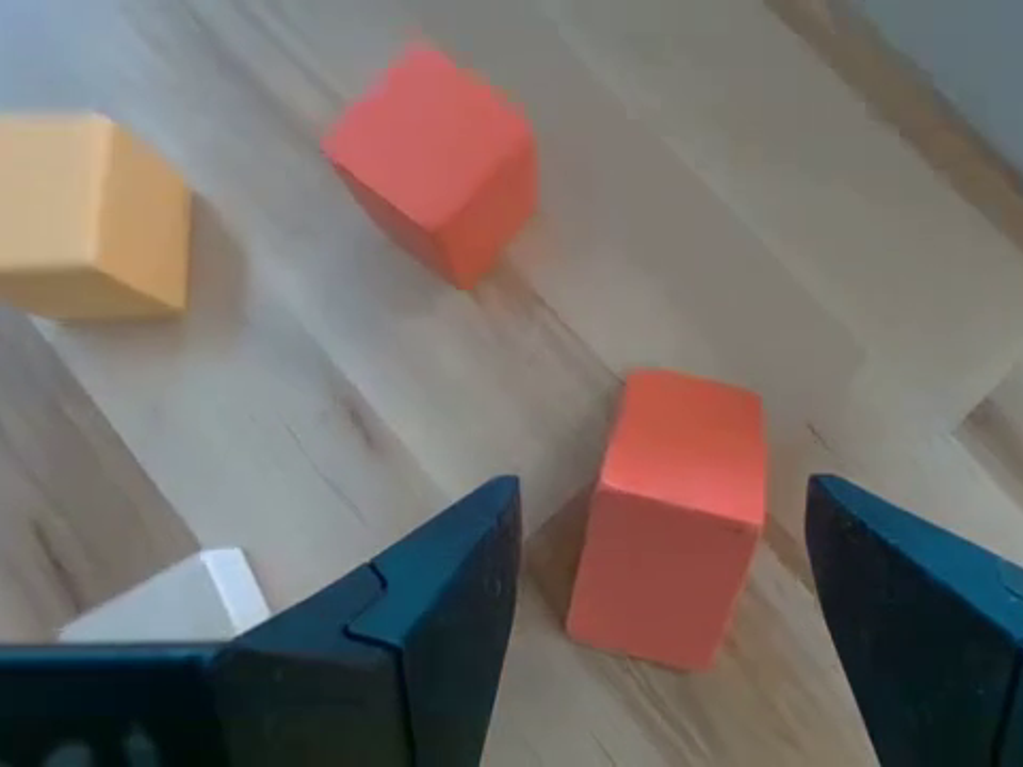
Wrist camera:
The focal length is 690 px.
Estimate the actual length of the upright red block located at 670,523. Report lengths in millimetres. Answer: ~58 millimetres
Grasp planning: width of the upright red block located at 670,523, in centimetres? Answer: ~3.0 centimetres
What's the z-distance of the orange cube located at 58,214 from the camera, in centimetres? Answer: ~12.4 centimetres
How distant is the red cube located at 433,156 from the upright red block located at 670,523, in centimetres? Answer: ~7.9 centimetres
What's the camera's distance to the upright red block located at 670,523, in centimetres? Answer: ~12.0 centimetres
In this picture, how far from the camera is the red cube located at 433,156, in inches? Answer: ~5.0 inches
